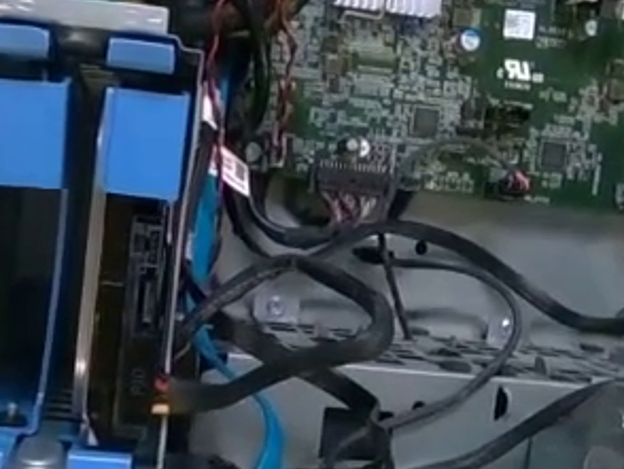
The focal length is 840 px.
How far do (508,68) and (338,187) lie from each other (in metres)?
0.090

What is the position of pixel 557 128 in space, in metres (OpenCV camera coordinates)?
(0.103, -0.045, 0.382)

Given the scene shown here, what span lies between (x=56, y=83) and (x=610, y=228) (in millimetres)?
282

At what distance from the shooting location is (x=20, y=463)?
0.689ft

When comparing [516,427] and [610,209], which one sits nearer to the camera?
[516,427]

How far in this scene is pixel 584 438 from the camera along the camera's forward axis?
0.268 meters

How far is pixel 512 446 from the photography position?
11.08 inches

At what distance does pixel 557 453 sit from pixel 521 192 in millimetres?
128

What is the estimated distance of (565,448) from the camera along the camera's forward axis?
0.280 metres

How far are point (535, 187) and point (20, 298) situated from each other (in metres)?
0.224

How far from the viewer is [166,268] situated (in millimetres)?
217

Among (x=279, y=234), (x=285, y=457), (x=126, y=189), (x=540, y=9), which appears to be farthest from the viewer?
(x=540, y=9)

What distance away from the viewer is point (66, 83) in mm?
203

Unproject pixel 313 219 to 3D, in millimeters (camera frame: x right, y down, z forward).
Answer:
(0, -6, 361)

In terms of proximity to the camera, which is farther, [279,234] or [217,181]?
[279,234]

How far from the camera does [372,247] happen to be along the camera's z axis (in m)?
0.368

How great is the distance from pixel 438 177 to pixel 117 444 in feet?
0.669

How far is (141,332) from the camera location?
213 mm

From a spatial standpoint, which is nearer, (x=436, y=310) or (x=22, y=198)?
(x=22, y=198)

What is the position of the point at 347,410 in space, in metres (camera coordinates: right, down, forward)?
(0.011, 0.058, 0.283)

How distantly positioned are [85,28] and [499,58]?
0.217 meters

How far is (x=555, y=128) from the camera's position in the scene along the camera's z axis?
0.382 metres

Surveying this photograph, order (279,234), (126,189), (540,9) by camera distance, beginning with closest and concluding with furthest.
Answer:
1. (126,189)
2. (279,234)
3. (540,9)
